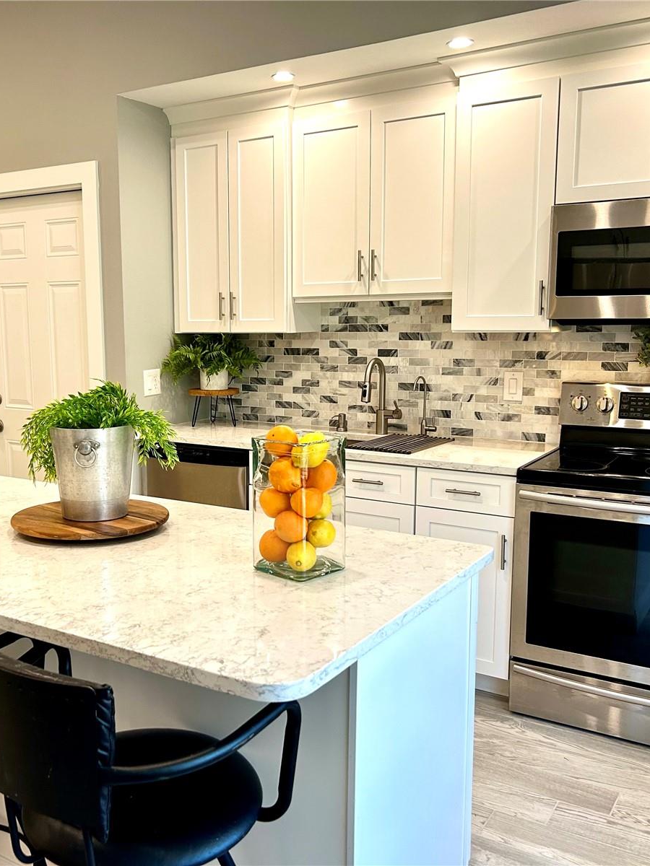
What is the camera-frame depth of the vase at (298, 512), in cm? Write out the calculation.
Opposite edges: (299, 431), (299, 581)
True span across the view ≈ 32.6 cm
Apparent span = 581 − 431 = 150 px
Focal length ≈ 870 px
Depth = focal length × true span ÷ apparent span = 870 × 32.6 ÷ 150 = 189.1 cm
